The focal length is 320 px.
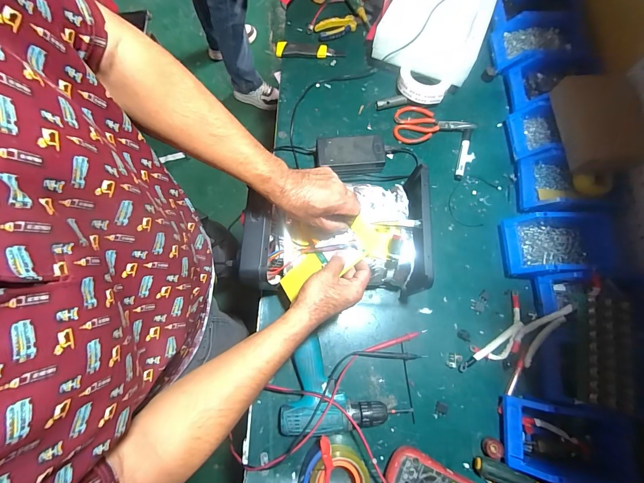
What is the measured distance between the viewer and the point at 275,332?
0.407 m

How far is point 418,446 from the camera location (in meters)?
0.567

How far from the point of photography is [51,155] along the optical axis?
0.190m

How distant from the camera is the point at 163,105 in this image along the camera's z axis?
32.9 cm

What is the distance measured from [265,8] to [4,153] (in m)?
2.054

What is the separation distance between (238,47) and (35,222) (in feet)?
4.509

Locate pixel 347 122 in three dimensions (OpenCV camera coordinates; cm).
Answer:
(6.2, -28.4, 75.7)

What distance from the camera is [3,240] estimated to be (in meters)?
0.163

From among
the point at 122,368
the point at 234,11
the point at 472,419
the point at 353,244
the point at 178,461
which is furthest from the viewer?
the point at 234,11

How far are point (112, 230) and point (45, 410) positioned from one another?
0.125 m

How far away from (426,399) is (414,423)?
4.9cm

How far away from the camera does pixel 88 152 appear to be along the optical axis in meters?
0.216

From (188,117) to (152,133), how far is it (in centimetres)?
4.6

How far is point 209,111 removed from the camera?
361mm

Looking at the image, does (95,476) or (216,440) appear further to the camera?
(216,440)

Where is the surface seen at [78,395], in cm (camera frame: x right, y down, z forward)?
(-15.2, 9.6, 19.8)

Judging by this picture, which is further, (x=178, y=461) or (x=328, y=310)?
(x=328, y=310)

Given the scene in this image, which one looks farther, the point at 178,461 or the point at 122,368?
the point at 178,461

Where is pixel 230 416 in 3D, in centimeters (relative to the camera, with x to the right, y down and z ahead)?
(-10.1, 19.3, 34.8)

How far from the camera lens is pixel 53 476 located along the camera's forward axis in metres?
0.199

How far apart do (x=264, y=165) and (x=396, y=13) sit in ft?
1.916

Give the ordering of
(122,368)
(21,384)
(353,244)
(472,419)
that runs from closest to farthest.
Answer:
(21,384) < (122,368) < (353,244) < (472,419)

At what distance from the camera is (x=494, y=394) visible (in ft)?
1.939
